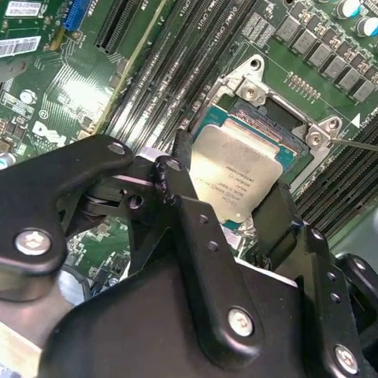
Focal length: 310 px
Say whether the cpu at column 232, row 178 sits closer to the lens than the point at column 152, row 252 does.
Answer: No.
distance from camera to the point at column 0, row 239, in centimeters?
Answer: ~5.9 cm.
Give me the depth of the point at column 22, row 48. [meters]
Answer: ~0.128 m.
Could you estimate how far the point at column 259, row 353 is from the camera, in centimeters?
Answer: ~5.8 cm.
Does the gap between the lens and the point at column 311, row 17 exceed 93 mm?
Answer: Yes.
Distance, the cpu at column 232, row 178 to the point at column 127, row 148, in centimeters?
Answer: ~5.4 cm.
